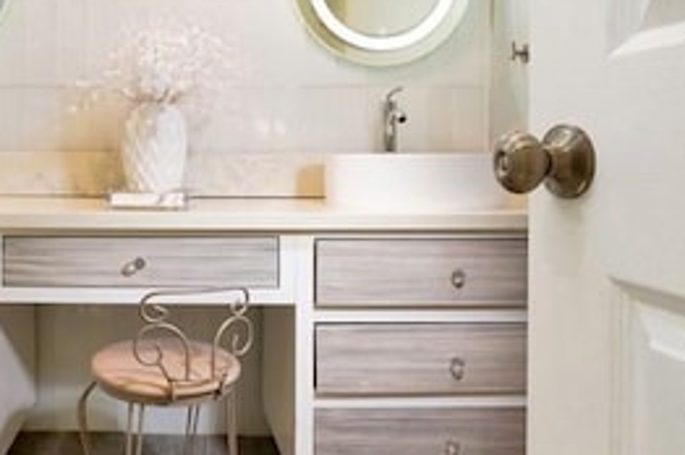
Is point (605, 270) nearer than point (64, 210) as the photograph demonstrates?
Yes

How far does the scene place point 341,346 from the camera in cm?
163

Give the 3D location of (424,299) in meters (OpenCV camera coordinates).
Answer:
(0.16, 0.16, 1.68)

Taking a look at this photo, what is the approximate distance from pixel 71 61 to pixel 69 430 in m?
1.19

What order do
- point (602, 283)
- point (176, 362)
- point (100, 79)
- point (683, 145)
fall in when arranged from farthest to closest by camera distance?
1. point (100, 79)
2. point (176, 362)
3. point (602, 283)
4. point (683, 145)

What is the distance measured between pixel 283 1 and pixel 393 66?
1.35ft

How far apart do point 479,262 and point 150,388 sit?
2.80ft

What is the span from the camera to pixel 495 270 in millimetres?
1726

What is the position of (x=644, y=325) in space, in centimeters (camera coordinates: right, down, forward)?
(20, 7, 55)

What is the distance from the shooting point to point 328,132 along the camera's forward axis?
2.09m

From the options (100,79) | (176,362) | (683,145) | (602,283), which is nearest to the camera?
(683,145)

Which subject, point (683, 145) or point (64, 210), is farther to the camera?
point (64, 210)

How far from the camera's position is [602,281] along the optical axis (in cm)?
59

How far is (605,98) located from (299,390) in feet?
3.96

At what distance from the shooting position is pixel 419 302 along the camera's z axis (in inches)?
65.9

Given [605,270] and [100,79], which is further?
[100,79]

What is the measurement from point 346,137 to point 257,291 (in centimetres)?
74

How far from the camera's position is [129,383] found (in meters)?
1.32

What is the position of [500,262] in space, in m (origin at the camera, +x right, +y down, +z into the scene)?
(0.34, 0.07, 1.73)

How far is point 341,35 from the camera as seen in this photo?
2052 millimetres

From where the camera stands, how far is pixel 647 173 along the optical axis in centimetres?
53

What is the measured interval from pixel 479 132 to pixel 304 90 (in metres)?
0.57

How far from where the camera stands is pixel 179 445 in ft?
6.42
